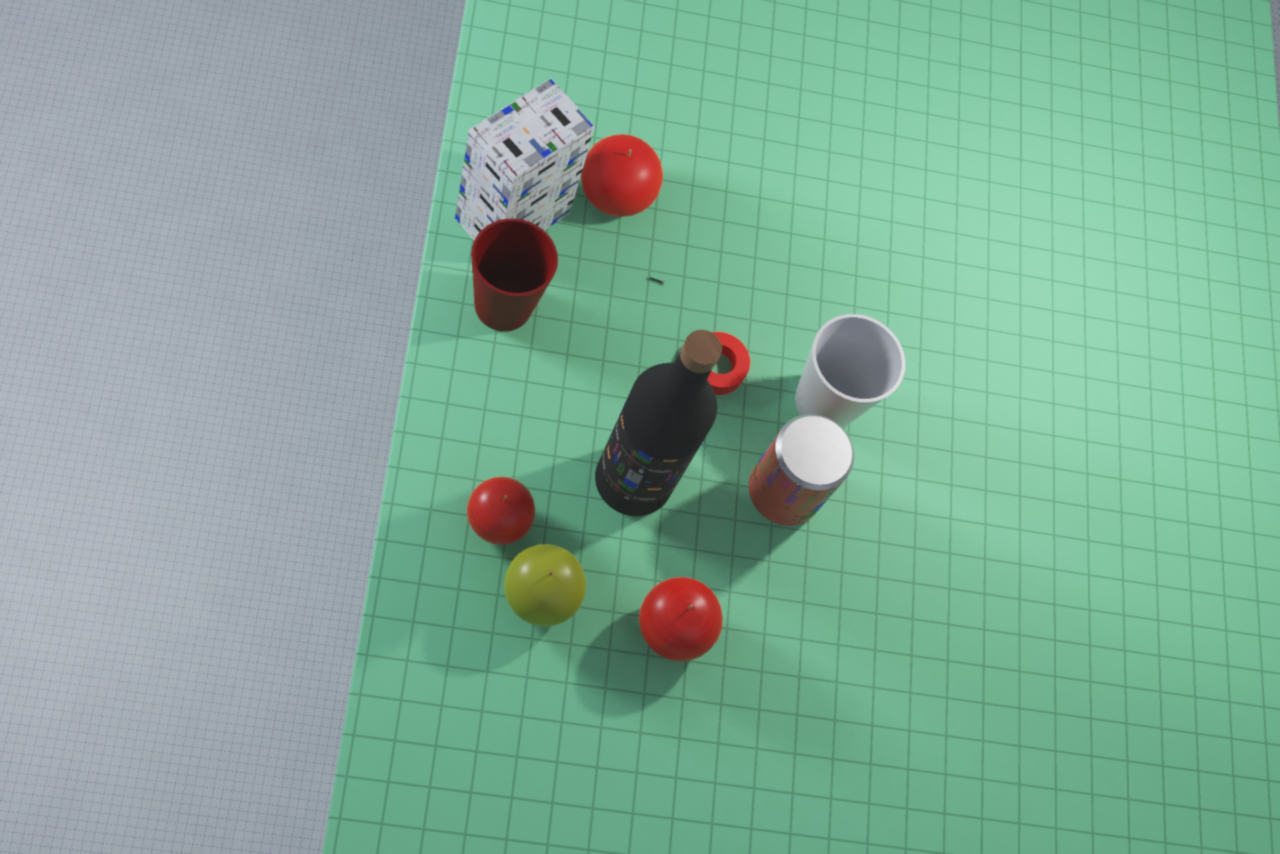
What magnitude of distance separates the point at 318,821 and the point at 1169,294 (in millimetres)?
1343

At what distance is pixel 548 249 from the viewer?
1511 millimetres

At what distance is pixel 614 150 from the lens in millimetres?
1586

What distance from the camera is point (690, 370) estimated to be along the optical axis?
127.5 cm

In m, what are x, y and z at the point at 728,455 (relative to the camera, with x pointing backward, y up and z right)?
(-1.567, -0.028, 0.086)

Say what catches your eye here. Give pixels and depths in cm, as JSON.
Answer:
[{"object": "can", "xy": [801, 469], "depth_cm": 145.4}, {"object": "bottle", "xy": [660, 429], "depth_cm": 134.6}]

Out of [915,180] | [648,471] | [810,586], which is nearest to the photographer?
[648,471]

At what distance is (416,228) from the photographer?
8.671 ft

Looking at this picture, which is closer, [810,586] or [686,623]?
[686,623]

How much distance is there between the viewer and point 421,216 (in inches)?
104.44

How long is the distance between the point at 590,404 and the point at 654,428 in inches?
8.73

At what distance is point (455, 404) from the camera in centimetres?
153.5

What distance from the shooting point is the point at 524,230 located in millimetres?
1515

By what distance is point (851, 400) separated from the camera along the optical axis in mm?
1493

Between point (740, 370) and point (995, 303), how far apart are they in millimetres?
302

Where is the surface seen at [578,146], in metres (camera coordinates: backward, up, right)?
(-1.497, 0.260, -0.057)

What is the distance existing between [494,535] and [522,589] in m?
0.062

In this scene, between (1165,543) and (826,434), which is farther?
(1165,543)
